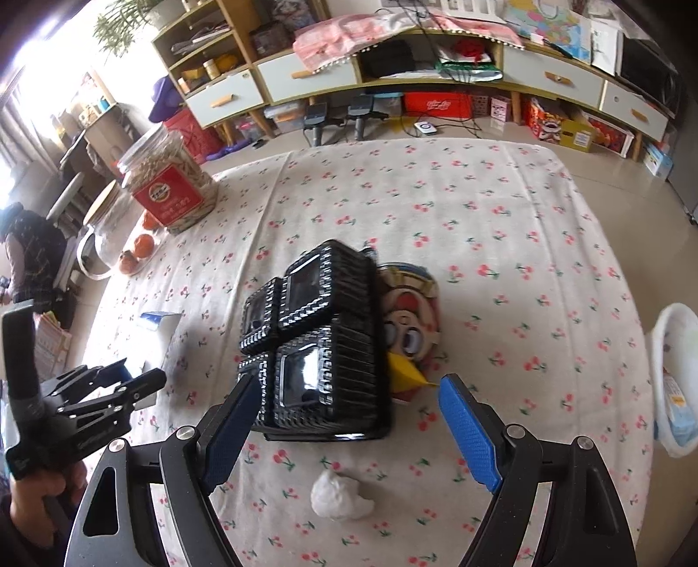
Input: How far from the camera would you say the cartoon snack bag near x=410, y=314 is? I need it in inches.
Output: Somewhere near 6.1 inches.
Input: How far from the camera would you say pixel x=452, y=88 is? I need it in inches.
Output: Somewhere near 29.6 inches.
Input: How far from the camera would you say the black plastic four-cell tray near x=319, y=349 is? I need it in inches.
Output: Somewhere near 4.9 inches.
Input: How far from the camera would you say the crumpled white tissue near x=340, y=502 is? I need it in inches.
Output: Somewhere near 5.4 inches.
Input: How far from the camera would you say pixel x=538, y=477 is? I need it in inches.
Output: Somewhere near 1.9 inches.
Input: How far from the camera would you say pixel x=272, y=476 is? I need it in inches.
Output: Somewhere near 6.7 inches.
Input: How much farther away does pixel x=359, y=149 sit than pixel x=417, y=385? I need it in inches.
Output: It's 7.1 inches farther away.
